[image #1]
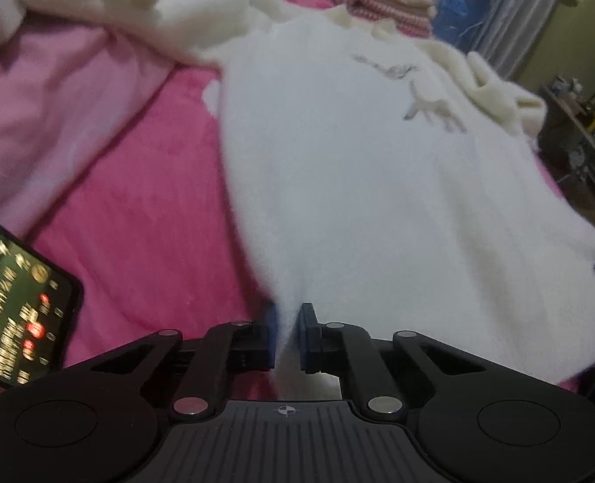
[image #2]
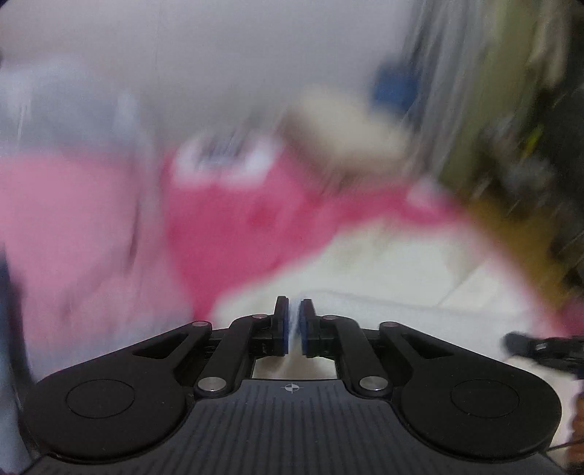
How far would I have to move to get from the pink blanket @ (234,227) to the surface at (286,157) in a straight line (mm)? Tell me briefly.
Just about 250 millimetres.

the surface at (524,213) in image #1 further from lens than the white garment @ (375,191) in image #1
Yes.

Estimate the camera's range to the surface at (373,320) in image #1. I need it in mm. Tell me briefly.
Close to 177 millimetres.

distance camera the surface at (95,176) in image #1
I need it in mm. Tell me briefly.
That's 174 millimetres.

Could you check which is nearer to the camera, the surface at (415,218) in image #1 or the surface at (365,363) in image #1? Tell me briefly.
The surface at (365,363) in image #1 is in front.

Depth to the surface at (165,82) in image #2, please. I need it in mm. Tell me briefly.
977 millimetres, roughly.

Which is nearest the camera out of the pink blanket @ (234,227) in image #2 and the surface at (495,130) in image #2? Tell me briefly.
The pink blanket @ (234,227) in image #2 is the nearer one.

